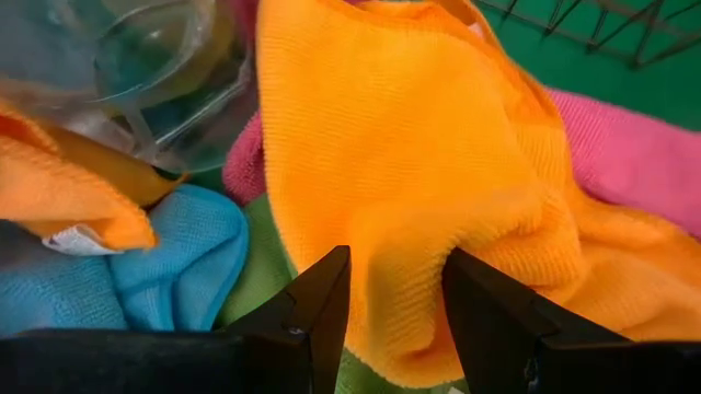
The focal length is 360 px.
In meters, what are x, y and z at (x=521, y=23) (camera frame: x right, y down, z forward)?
(0.098, -0.103, 0.204)

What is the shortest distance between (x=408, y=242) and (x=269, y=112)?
68mm

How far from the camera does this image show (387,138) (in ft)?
0.418

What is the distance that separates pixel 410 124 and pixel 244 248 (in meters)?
0.092

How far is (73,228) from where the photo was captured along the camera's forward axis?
13.2cm

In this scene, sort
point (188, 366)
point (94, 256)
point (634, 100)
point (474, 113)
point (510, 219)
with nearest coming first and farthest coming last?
point (188, 366)
point (510, 219)
point (474, 113)
point (94, 256)
point (634, 100)

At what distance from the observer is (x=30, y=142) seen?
4.37 inches

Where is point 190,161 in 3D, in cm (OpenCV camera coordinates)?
(-7.7, -1.8, 16.6)

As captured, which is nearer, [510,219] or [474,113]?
[510,219]

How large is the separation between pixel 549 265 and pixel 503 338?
0.052m

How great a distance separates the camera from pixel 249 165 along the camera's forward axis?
169mm

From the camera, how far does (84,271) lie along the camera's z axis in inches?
5.54

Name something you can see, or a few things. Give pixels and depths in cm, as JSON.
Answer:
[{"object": "orange towel", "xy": [405, 197], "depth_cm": 12.0}]

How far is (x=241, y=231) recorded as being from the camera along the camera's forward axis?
0.161 metres

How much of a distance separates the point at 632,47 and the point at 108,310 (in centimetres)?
29.4

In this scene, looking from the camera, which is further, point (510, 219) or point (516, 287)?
point (510, 219)

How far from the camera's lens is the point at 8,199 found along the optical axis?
113 mm

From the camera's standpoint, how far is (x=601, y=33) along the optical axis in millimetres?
202
